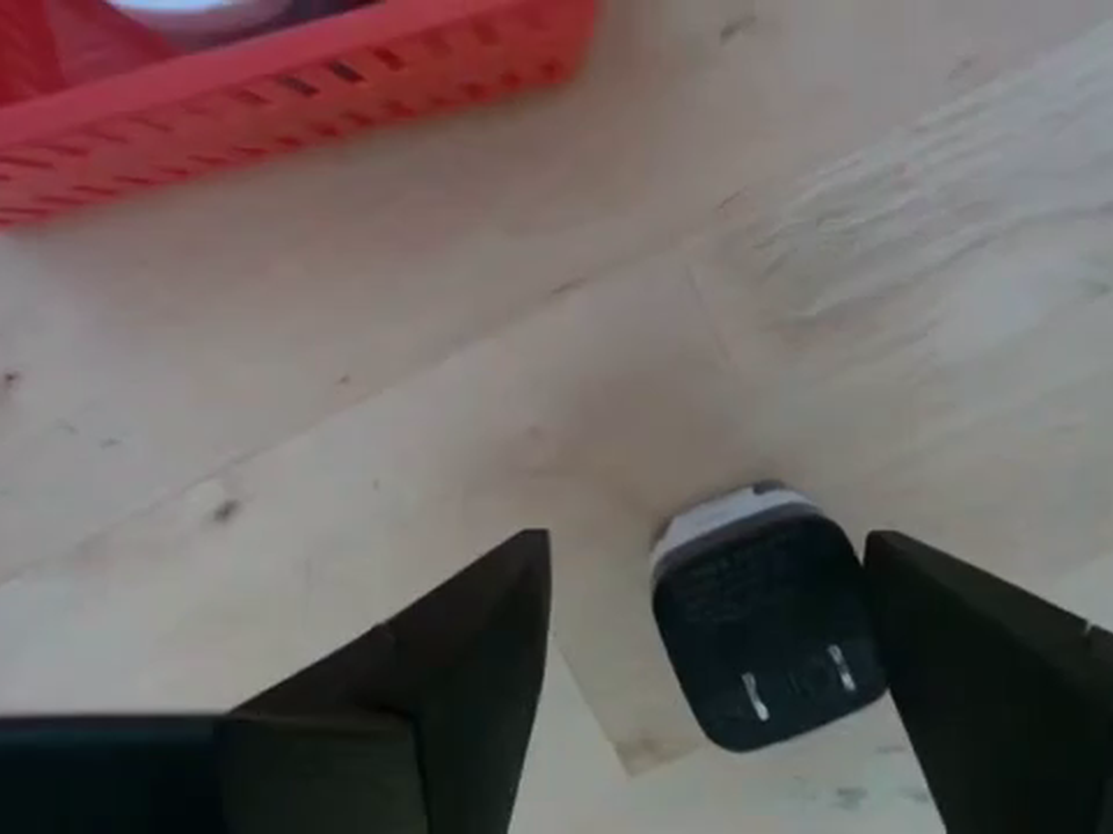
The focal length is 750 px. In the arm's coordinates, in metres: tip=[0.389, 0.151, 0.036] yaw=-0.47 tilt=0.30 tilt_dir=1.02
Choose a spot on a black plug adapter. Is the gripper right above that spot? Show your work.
Black plug adapter: pixel (759, 622)
Going straight down, the gripper lands at: (703, 550)
Gap right in the picture ≈ 0.008 m
Gap up in the picture ≈ -0.009 m
Picture right, in the arm's axes = (cos(yaw), sin(yaw)) = (cos(-0.47), sin(-0.47)) = (0.892, -0.453)
Picture up, in the arm's axes = (-sin(yaw), cos(yaw)) = (0.453, 0.892)
Move = gap right × picture right + gap up × picture up = 0.008 × (0.892, -0.453) + (-0.009) × (0.453, 0.892) = (0.003, -0.012) m
Goal = tip + move = (0.389, 0.151) + (0.003, -0.012) = (0.392, 0.139) m
Length of the move = √(0.003² + (-0.012)²) = 0.012 m
Lined up (within 0.02 m)? 0.012 < 0.02, so yes
